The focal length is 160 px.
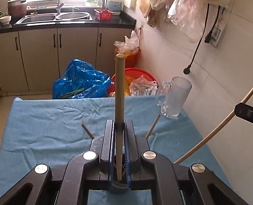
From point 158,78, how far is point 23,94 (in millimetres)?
1389

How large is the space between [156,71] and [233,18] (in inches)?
26.71

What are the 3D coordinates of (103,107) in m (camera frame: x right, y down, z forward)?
(-0.084, 0.020, 0.589)

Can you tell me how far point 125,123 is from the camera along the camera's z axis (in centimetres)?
11.7

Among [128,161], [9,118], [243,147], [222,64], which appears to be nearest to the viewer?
[128,161]

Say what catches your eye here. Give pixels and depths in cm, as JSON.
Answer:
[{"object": "chopstick", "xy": [120, 90], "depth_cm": 10.6}]

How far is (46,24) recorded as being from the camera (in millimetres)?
1078

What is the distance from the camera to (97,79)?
0.86 meters

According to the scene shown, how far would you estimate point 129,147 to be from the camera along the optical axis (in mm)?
92

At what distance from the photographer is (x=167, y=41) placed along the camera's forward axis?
903mm

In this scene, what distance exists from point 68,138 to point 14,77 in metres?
1.31

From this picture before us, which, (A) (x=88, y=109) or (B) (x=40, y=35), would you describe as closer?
(A) (x=88, y=109)

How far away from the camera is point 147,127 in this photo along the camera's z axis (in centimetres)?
55.6

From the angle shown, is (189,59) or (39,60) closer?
(189,59)

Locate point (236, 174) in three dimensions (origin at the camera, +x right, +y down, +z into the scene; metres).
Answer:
(0.472, 0.323, 0.503)

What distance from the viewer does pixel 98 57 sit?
56.78 inches

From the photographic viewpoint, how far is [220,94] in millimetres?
595

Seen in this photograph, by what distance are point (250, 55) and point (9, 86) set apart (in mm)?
1928
